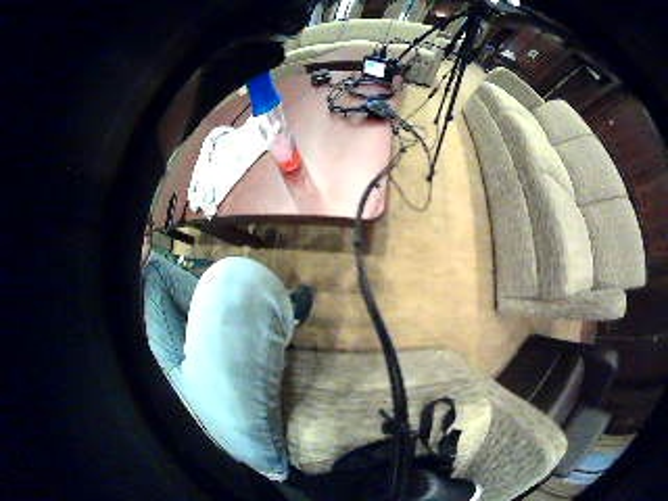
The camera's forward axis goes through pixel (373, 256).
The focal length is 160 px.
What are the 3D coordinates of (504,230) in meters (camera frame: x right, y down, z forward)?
(0.696, -0.137, 0.680)

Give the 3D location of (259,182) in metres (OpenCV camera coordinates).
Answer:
(-0.261, -0.169, 0.289)

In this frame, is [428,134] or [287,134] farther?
[428,134]

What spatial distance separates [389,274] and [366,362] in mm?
415

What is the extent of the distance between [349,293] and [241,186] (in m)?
0.615

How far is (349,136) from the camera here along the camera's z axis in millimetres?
329

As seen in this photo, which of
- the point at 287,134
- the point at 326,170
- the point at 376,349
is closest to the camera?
the point at 287,134

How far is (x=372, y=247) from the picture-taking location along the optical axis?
80.1 centimetres

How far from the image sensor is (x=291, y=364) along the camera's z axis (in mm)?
481

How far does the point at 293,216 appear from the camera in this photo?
0.955 ft

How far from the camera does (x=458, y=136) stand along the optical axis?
0.989 meters

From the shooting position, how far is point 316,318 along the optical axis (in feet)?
2.386

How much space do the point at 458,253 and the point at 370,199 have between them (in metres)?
0.683

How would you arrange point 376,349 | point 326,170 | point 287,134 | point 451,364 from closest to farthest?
point 287,134 < point 326,170 < point 451,364 < point 376,349

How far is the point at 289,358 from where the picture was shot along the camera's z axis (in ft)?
1.731

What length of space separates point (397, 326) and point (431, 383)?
0.351 m

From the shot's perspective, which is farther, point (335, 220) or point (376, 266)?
point (376, 266)

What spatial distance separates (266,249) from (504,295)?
51.61 inches

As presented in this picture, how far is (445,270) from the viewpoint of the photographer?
2.549 feet

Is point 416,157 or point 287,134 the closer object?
point 287,134

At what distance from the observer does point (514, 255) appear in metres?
0.597

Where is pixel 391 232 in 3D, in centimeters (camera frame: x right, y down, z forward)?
(9.2, -12.3, 81.7)

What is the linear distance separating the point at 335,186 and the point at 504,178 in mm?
921
